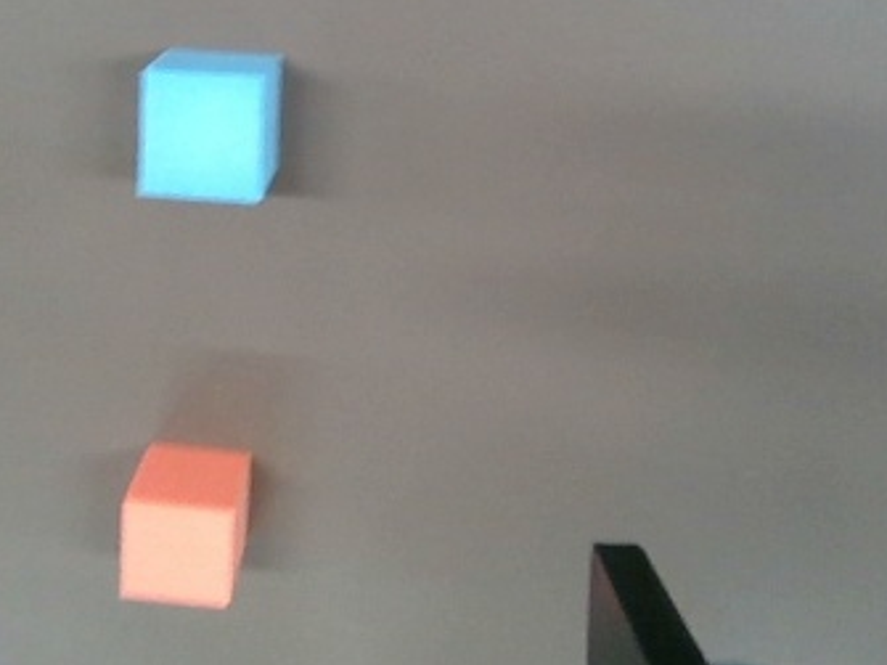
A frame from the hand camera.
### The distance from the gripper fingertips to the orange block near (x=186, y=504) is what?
0.415 metres, roughly.

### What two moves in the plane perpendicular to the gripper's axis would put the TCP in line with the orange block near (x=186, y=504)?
You'd move 0.083 metres left and 0.154 metres down.

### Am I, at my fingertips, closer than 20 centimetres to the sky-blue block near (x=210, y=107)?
No.

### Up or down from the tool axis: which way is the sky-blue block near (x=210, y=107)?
Move up.

